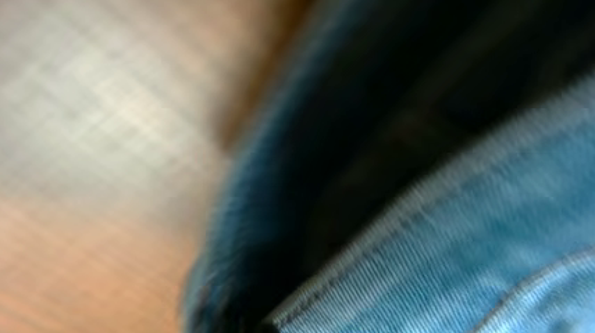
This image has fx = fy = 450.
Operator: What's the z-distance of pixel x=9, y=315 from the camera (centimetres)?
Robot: Roughly 15.9 cm
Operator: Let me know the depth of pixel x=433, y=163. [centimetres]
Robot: Roughly 12.8 cm
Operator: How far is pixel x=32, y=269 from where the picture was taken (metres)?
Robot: Roughly 0.144 m
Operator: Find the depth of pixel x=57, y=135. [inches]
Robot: Roughly 4.4 in
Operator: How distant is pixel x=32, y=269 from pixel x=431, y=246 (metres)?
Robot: Roughly 0.131 m
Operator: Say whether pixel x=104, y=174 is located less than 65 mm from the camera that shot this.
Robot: No
